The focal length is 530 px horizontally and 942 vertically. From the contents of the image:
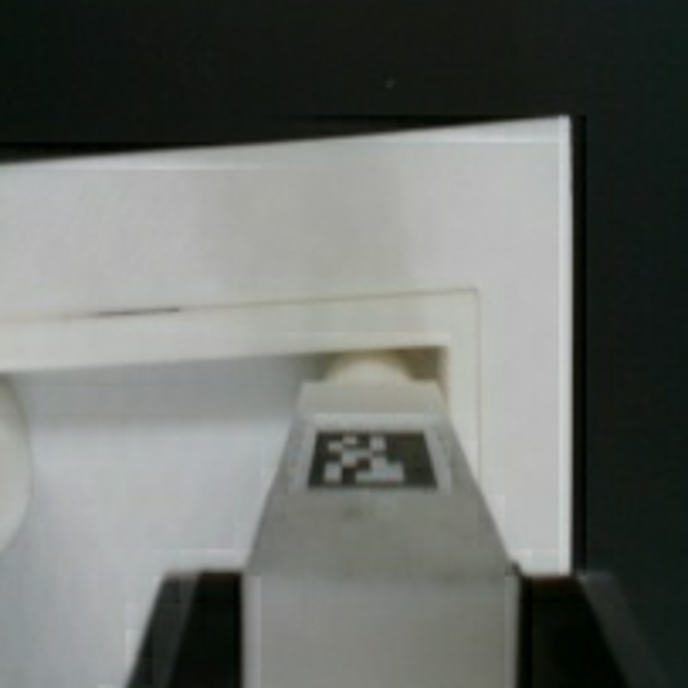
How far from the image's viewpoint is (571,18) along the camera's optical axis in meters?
0.14

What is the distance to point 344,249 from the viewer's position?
0.12m

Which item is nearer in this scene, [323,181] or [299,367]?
[323,181]

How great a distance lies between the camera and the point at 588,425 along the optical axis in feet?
0.49

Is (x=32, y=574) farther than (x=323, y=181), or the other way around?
(x=32, y=574)

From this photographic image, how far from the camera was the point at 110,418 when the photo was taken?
0.514ft

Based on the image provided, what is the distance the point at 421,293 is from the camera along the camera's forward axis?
123mm

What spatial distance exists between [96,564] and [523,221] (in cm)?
13.2

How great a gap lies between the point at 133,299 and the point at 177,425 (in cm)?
3.5

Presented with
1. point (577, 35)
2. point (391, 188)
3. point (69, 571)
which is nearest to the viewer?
point (391, 188)

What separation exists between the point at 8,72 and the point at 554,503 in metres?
0.16

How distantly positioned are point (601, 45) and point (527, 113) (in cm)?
2.1

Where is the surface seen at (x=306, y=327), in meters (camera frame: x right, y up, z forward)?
(-0.009, 0.002, 0.125)

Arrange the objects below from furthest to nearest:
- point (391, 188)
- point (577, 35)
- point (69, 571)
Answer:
point (69, 571) > point (577, 35) > point (391, 188)

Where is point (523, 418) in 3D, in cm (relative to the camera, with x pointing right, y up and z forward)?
(4.2, -1.0, 12.5)

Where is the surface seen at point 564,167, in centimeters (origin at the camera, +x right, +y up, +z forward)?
(4.9, 2.2, 12.0)

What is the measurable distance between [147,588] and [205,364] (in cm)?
4.3

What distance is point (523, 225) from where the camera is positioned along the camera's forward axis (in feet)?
0.40

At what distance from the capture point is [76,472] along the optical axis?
159mm

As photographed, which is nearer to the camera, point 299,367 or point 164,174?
point 164,174

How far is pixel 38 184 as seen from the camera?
4.95 inches

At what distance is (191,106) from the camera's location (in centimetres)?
14.8

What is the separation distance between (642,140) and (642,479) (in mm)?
53
